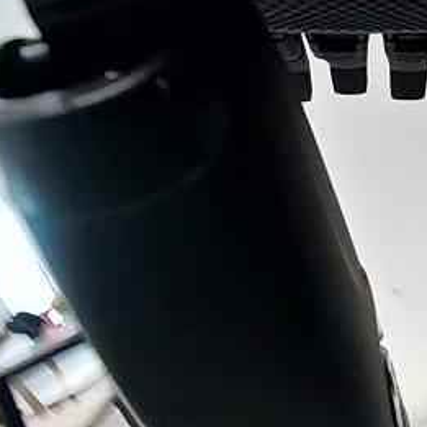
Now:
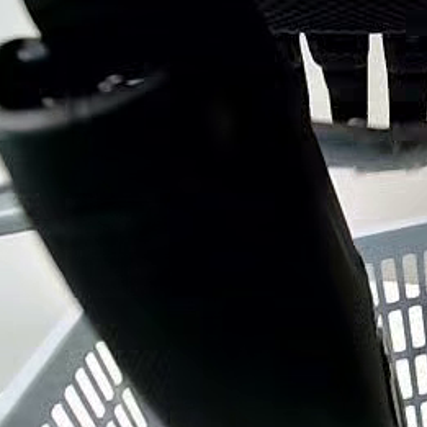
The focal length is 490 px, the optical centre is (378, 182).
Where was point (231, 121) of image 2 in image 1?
on the gripper
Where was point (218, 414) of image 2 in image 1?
on the gripper
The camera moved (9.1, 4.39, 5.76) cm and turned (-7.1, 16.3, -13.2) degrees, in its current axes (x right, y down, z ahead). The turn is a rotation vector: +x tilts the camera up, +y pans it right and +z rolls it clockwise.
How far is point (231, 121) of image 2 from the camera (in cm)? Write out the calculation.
Match in image 1: it moves with the camera, so can't triangulate
Depth by eye ≈ 5.7 cm
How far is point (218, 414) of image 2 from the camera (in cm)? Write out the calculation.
Match in image 1: it moves with the camera, so can't triangulate
Depth by eye ≈ 6.7 cm
